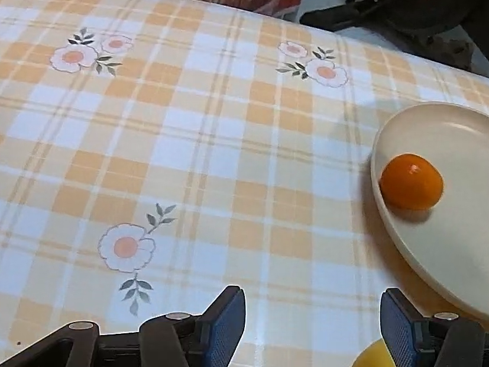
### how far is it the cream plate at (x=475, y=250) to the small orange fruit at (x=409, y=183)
2.8 in.

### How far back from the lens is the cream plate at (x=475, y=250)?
11.3 in.

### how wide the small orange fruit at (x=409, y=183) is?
1.7 in.

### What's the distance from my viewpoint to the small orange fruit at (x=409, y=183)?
10.7 in.

